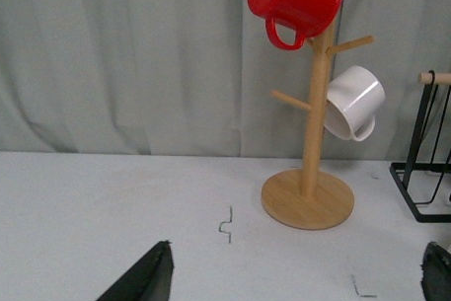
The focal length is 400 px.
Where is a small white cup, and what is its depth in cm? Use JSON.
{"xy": [355, 94], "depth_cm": 46.6}
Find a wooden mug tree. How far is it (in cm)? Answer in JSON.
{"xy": [305, 197], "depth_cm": 52.2}
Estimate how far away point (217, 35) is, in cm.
50.8
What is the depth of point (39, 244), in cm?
46.3
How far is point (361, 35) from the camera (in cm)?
49.8
